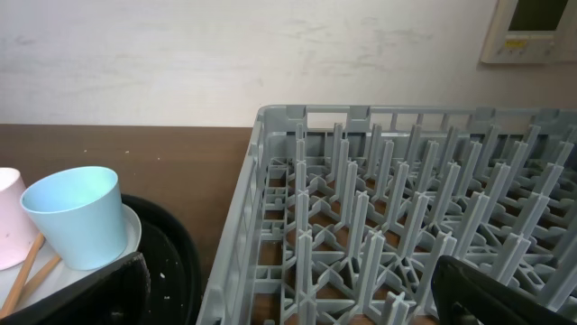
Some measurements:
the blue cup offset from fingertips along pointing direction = 7 in.
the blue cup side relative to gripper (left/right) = Left.
